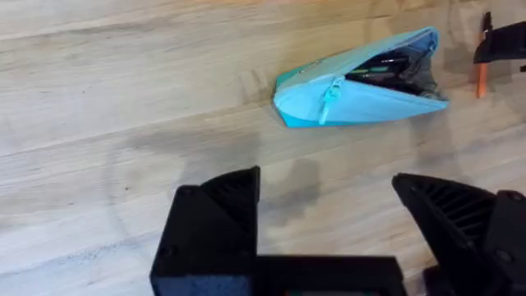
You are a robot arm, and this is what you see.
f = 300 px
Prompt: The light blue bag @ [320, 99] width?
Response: ~10.4cm

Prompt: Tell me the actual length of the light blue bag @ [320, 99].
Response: ~23.3cm

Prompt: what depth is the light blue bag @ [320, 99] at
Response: ~37.5cm

